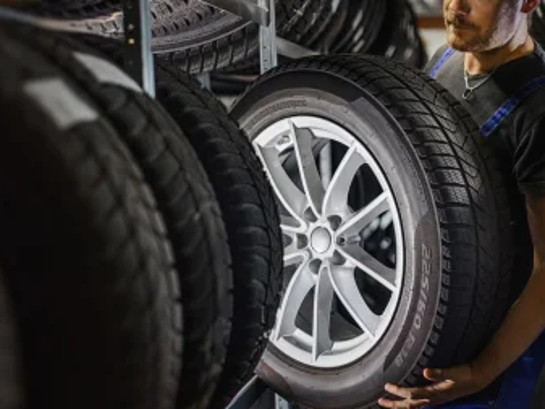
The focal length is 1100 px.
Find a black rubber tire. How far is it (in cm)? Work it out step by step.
Position in the image: (177, 212)
Opposite edges: (105, 41), (206, 406)
Size in the image = sqrt((206 - 105)**2 + (406 - 41)**2) = 379 px
Physical size ~ 56.3 cm
Distance from the camera = focal length * physical size / size in the image = 1100 * 56.3 / 379 = 163.4 cm
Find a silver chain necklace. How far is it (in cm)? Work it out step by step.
Position in the image: (468, 84)
Opposite edges: (463, 94), (526, 41)
Size in the image = sqrt((526 - 463)**2 + (94 - 41)**2) = 82 px
Physical size ~ 17.9 cm
Distance from the camera = focal length * physical size / size in the image = 1100 * 17.9 / 82 = 240.1 cm
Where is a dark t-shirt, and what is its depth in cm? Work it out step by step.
Position in the image: (526, 134)
Opposite edges: (506, 63), (529, 277)
Size in the image = sqrt((529 - 506)**2 + (277 - 63)**2) = 215 px
Physical size ~ 43.5 cm
Distance from the camera = focal length * physical size / size in the image = 1100 * 43.5 / 215 = 222.6 cm
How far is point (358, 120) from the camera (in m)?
2.181
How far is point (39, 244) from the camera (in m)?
1.395
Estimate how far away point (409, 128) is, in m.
2.124
